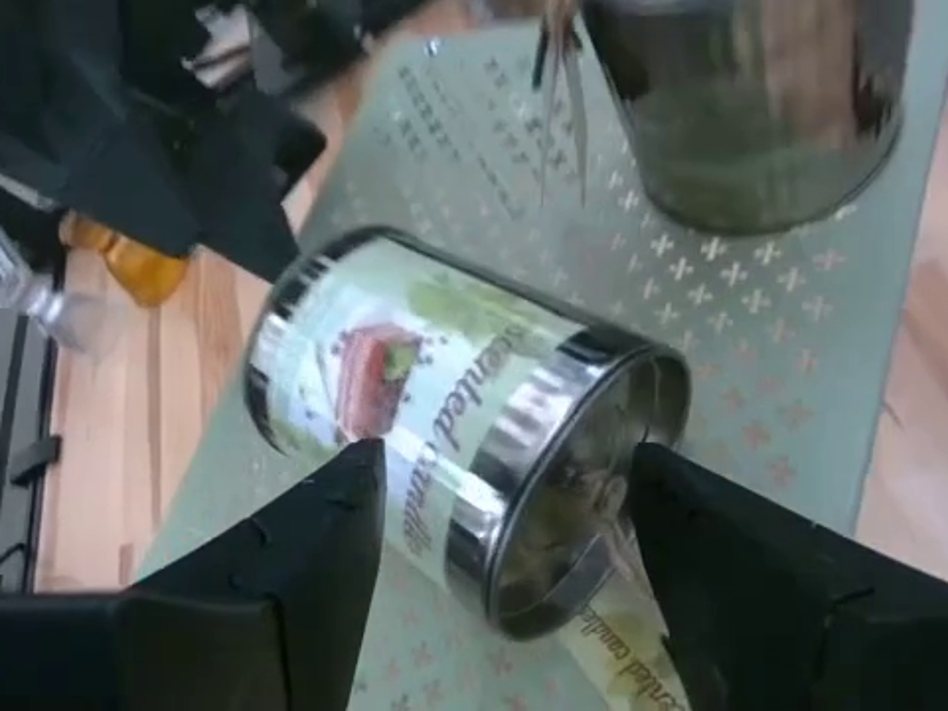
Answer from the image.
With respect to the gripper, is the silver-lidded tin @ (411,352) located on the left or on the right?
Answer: Left
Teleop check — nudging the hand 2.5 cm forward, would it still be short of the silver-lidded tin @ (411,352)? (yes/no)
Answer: Yes
